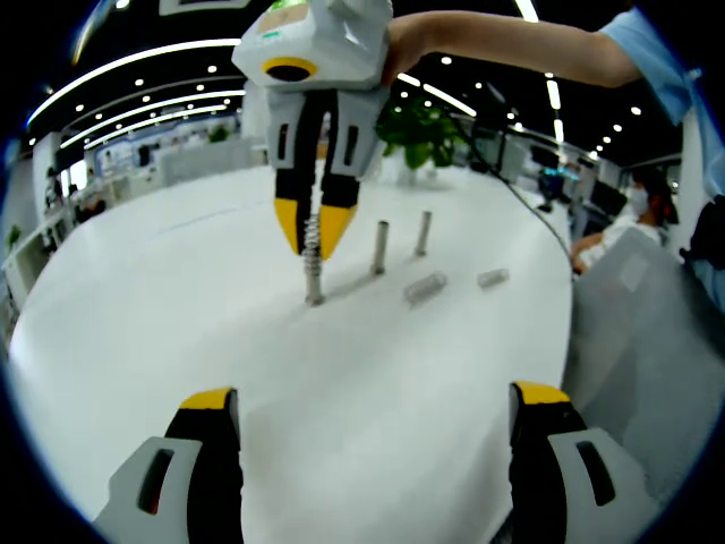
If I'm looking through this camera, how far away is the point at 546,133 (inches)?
Looks like 139.8 in.

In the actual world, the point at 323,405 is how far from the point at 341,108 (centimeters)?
approx 18.3 cm

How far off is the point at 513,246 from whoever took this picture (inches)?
The depth is 15.3 in.

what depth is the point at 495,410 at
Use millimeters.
Roughly 131 mm from the viewpoint.

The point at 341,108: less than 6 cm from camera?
No.

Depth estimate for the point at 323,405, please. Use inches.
About 5.2 in from the camera.

